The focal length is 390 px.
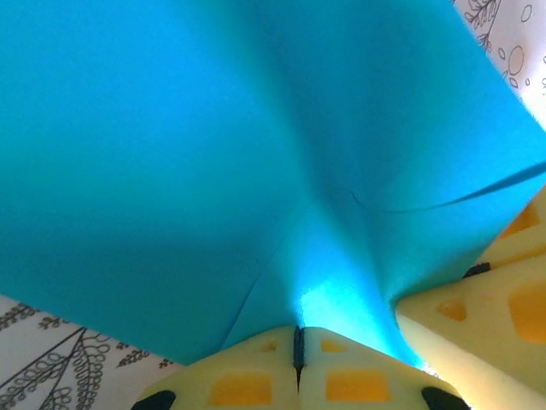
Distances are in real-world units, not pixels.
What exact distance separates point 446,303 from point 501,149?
3.1 centimetres

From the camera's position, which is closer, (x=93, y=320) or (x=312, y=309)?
(x=93, y=320)

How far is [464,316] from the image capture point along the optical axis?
0.069 meters

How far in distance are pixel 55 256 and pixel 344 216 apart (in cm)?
5.6

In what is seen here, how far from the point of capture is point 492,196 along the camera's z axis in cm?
7.4

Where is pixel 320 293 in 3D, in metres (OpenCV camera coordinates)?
(0.011, 0.021, 0.090)

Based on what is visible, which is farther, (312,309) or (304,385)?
(312,309)

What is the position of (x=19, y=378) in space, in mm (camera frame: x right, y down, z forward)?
(-40, 27, 63)

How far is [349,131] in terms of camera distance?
0.082m

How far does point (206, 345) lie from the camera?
3.16 inches

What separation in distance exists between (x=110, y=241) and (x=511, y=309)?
0.068 m

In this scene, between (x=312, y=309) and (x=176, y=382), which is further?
(x=312, y=309)

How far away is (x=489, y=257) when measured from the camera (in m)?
0.072

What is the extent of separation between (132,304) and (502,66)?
121 millimetres

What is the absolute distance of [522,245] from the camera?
6.8 cm

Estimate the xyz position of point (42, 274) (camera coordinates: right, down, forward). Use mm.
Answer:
(-35, 11, 61)

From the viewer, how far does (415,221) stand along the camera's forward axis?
81 millimetres

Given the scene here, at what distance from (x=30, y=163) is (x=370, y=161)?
6.2 cm

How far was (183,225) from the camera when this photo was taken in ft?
0.234

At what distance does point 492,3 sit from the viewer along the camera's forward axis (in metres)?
0.106
